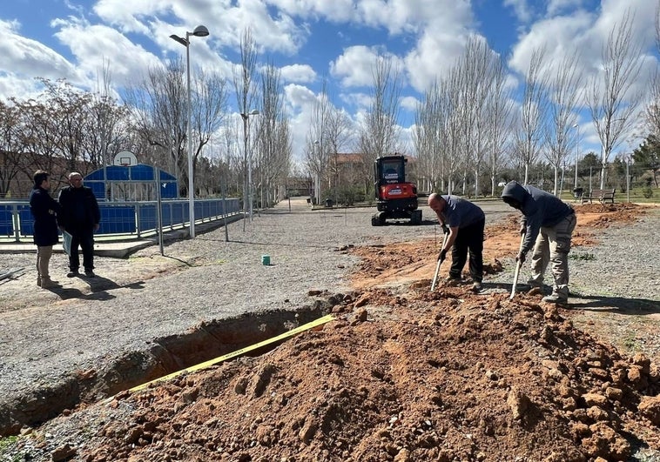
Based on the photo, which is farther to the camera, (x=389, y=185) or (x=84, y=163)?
(x=84, y=163)

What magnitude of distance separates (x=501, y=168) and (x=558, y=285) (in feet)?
140

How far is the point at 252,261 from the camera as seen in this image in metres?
9.55

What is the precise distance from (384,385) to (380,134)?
1445 inches

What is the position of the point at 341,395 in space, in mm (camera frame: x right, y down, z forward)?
(74, 1041, 2676)

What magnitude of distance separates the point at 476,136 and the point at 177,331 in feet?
123

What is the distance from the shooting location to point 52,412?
3.47 metres

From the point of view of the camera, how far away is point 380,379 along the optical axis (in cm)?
299

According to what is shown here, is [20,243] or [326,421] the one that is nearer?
[326,421]

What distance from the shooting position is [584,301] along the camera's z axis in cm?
477

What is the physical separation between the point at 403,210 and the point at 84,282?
12554 mm

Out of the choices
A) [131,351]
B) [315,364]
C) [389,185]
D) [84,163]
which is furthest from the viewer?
[84,163]

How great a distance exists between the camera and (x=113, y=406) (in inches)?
126

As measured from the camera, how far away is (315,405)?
8.61ft

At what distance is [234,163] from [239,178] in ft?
5.19

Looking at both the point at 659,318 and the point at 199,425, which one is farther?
the point at 659,318

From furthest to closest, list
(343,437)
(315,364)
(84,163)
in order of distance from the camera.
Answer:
(84,163)
(315,364)
(343,437)

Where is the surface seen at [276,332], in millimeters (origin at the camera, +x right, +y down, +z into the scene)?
(-631, 1201, 4988)

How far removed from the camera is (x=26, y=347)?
4.35m

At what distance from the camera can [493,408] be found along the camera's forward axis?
2572 mm

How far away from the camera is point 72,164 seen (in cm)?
3297

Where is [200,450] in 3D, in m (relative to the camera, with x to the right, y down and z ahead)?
(-0.79, 1.34, 2.59)

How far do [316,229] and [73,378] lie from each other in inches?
547
